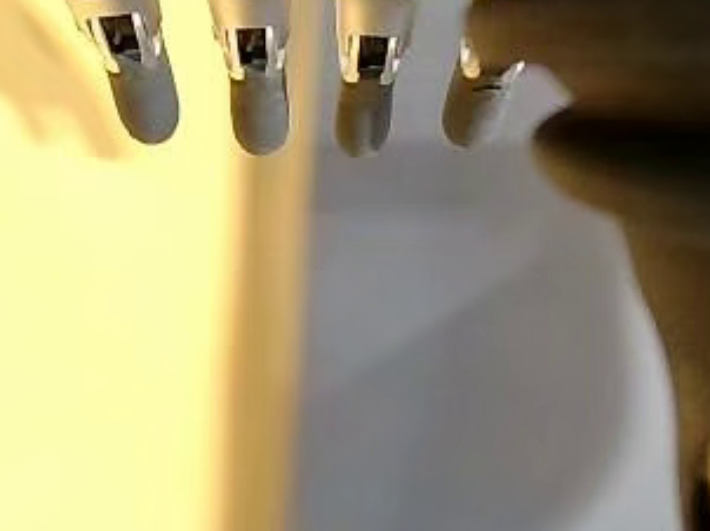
point (520, 503) → point (55, 200) length (m): 0.607
depth of point (264, 111) (m): 0.155
depth reading for point (520, 503) (m): 0.676
point (490, 250) z distance from camera (m): 0.704
